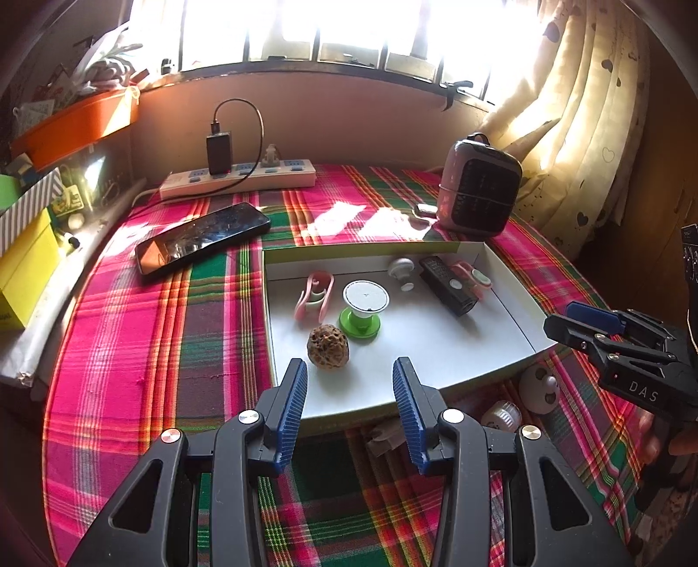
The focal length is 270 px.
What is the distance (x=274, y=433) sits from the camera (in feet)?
0.237

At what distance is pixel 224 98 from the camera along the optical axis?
371 millimetres

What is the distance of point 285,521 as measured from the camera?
10.8cm

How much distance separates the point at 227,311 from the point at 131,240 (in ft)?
0.662

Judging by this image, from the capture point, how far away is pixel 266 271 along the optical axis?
0.739ft

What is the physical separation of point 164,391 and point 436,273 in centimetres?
24.7

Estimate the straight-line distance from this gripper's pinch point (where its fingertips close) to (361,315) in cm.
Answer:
6.8

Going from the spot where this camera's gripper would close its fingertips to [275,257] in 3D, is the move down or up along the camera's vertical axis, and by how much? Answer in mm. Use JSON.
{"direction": "up", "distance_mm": 68}

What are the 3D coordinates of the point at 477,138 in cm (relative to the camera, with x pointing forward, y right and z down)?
(31.3, 18.8, -23.3)

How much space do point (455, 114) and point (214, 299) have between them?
0.622m

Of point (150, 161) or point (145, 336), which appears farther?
point (150, 161)

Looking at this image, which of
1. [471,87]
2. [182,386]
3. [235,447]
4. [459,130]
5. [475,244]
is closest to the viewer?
[235,447]

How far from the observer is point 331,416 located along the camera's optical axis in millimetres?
126

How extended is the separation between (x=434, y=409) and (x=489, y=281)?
8.04 inches

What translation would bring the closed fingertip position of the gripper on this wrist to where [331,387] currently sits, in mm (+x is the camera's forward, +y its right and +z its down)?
(41, -11, 26)

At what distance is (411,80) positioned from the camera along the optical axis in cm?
42.1

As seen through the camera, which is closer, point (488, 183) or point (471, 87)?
point (488, 183)

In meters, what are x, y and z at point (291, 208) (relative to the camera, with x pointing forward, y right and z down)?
(0.335, -0.076, -0.116)

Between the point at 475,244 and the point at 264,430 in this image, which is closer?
the point at 264,430

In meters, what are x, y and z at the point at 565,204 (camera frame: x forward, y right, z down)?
(0.594, 0.669, -0.284)

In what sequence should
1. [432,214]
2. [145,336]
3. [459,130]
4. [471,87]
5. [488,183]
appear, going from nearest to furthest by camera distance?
[145,336] → [488,183] → [432,214] → [471,87] → [459,130]

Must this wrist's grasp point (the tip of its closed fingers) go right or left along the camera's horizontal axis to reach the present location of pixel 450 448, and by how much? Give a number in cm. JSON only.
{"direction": "right", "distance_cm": 3.0}

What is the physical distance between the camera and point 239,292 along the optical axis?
0.223 m

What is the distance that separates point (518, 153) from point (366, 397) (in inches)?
23.95

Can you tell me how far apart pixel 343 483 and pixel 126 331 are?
20.9cm

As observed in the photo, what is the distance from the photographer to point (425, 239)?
32.8cm

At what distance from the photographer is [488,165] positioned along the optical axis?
0.279 m
